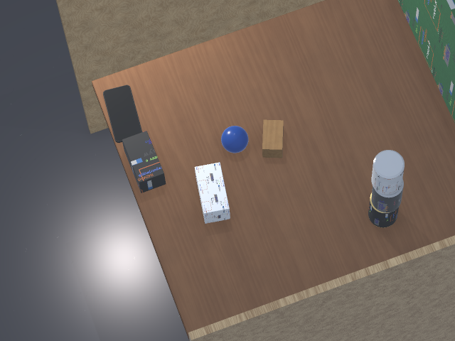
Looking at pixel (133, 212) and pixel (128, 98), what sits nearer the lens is pixel (128, 98).
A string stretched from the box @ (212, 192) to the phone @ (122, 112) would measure 0.4 m.
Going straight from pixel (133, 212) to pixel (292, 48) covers 1.0 m.
